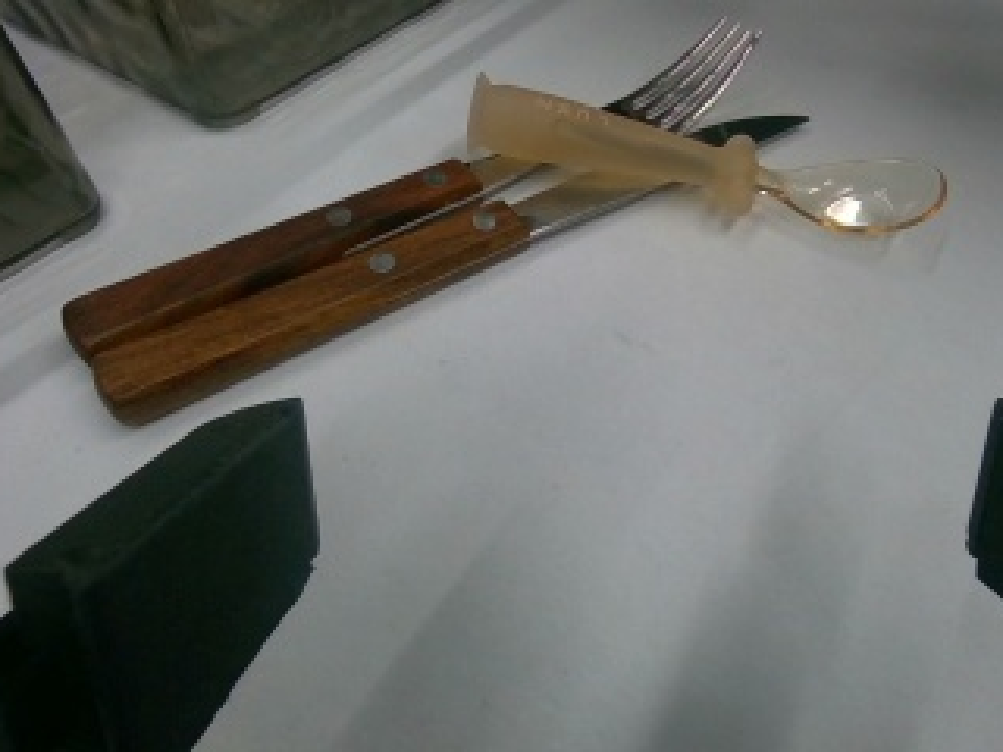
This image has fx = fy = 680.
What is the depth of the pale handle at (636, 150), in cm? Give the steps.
Real size ≈ 7.6 cm
Endpoints: (472, 113), (754, 177)
Size in the image = √((754 - 472)² + (177 - 113)²) = 289 px
Depth = focal length × real size / size in the image = 680 × 7.6 / 289 = 17.9 cm
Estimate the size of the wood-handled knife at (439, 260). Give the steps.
Real size ≈ 13.5 cm
Endpoints: (103, 394), (639, 182)
Size in the image = √((639 - 103)² + (394 - 182)²) = 576 px
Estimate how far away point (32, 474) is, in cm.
12.9
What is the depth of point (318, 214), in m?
0.16
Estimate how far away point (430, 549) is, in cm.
12.7
